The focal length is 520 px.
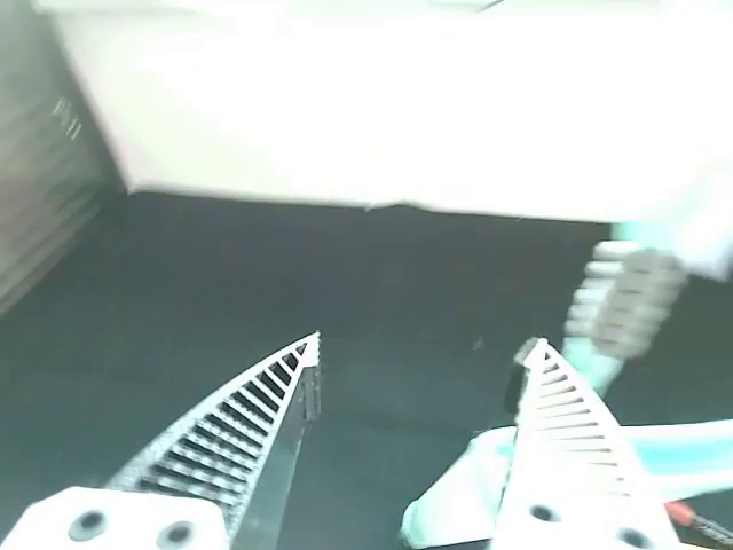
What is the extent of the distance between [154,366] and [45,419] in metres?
0.10

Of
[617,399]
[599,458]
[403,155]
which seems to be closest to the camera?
[599,458]

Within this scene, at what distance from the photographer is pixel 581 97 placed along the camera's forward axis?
0.48 m

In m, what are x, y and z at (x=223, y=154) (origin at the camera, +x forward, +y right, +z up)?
(0.630, -0.172, 0.153)

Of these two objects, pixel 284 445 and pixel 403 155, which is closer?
pixel 284 445

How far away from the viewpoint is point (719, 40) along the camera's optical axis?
0.42m

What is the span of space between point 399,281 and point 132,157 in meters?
0.40

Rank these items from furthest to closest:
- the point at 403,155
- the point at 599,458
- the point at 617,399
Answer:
the point at 403,155 > the point at 617,399 > the point at 599,458

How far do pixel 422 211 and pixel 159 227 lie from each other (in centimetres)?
32.4

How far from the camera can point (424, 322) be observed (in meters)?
0.49

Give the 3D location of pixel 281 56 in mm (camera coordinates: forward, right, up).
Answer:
(520, -84, 224)

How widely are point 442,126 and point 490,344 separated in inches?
9.03

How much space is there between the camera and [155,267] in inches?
23.25

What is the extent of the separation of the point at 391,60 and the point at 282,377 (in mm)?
441

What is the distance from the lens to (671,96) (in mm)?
460

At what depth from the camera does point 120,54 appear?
1.848 ft

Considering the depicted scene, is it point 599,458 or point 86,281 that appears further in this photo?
point 86,281

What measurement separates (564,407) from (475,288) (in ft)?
1.35

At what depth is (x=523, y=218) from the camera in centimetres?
57.5

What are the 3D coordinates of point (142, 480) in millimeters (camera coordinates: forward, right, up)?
(86, -37, -33)

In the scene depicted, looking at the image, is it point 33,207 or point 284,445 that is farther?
point 33,207

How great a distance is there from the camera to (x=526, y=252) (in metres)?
0.54

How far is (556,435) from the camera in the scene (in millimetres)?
96
